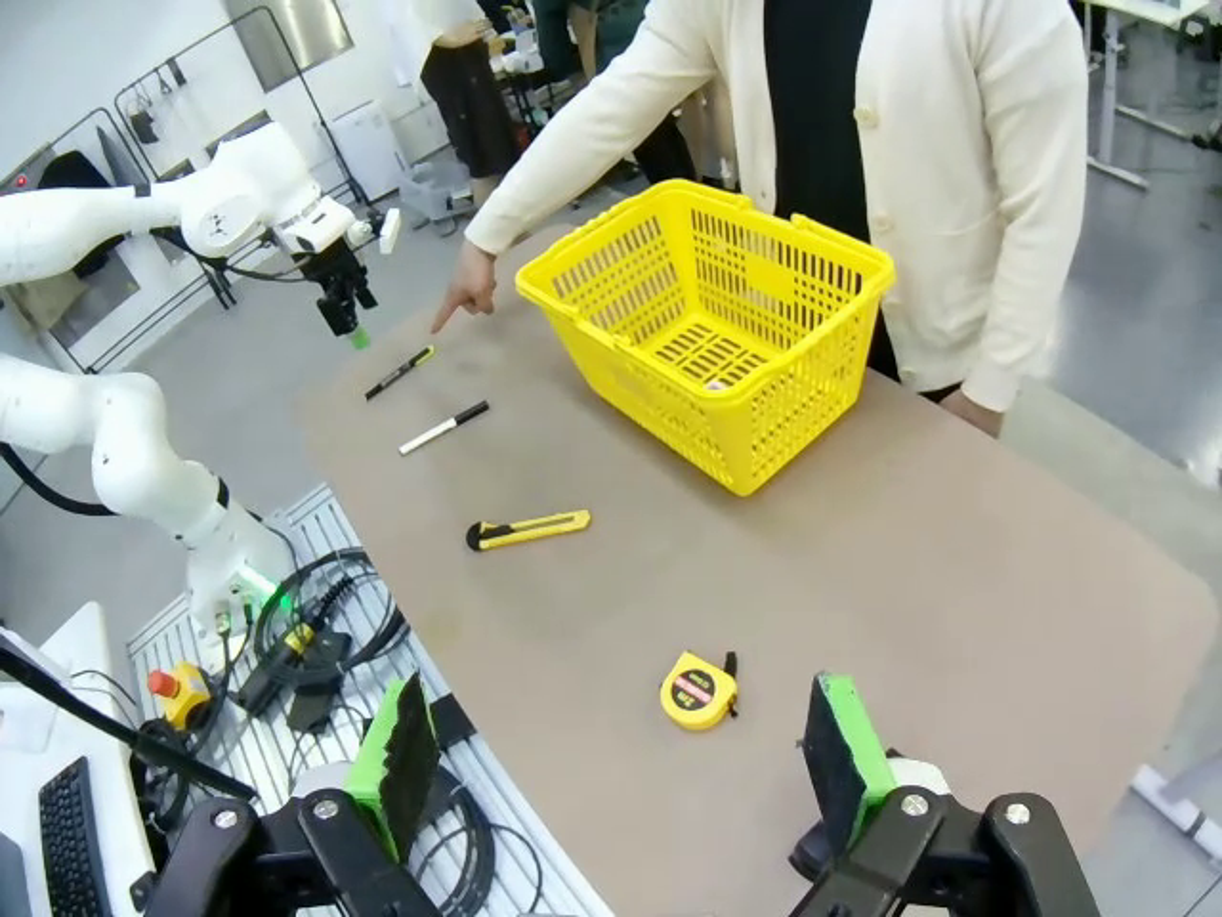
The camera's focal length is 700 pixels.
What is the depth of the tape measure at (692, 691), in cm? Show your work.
Real size ≈ 6.4 cm
Endpoints: (661, 691), (736, 691)
Apparent size = 736 - 661 = 75 px
Distance from the camera = focal length × real size / apparent size = 700 × 6.4 / 75 = 59.7 cm
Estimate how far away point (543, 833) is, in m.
0.677
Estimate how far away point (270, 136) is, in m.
0.699
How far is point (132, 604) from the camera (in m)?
2.186
